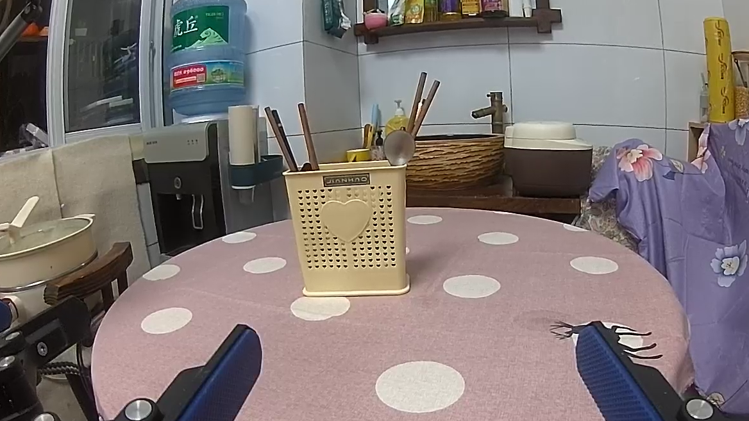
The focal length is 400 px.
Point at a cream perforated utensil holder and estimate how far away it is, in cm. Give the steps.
Position in the image: (348, 229)
Endpoints: (293, 230), (405, 227)
Apparent span = sqrt((405 - 293)^2 + (230 - 227)^2) = 112 px
Real span: about 13.2 cm
Distance from the camera = focal length * real span / apparent span = 400 * 13.2 / 112 = 47.1 cm
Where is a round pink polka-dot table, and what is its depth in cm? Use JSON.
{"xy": [391, 389], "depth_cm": 29.3}
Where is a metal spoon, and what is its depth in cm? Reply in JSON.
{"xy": [399, 146], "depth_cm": 44.0}
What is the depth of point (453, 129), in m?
1.452
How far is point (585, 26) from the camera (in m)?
1.220
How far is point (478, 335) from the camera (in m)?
0.369
